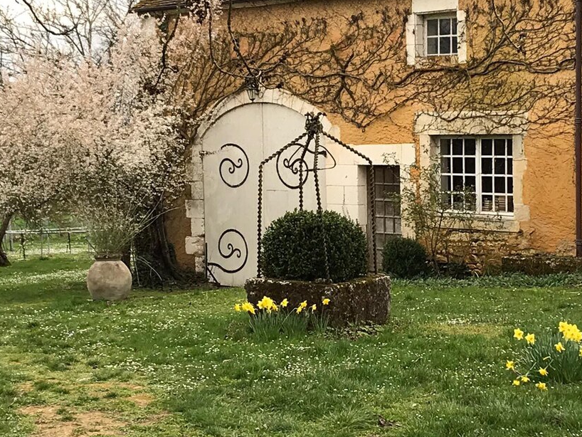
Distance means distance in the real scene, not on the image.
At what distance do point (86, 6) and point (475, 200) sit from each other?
58.2 ft

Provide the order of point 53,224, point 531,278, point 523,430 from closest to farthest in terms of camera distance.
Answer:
point 523,430 < point 531,278 < point 53,224

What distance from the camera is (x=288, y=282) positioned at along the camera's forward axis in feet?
33.5

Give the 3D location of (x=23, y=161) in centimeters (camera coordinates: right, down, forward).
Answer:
(-476, -102, 1721)

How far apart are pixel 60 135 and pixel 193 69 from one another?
3.25 m

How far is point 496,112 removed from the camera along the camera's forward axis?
15.0m

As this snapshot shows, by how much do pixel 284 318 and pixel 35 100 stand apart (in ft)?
30.4

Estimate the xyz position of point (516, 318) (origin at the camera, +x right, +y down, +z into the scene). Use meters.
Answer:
(2.53, 1.13, 10.59)

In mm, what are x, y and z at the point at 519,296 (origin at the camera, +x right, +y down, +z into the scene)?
(3013, 1031, 12436)

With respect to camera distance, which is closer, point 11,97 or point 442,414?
point 442,414

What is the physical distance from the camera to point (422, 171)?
15.8m

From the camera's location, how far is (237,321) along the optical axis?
1076 centimetres

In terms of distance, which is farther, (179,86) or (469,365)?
(179,86)

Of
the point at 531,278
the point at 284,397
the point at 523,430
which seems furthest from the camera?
the point at 531,278

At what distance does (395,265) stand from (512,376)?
807cm

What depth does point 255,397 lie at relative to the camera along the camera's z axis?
7458 millimetres

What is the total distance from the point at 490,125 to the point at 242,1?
534cm

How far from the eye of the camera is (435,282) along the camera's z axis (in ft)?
48.0

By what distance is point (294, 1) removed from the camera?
17.1 meters

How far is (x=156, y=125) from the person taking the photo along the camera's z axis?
58.1ft

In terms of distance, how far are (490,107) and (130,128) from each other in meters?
6.58

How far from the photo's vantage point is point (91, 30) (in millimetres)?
28003
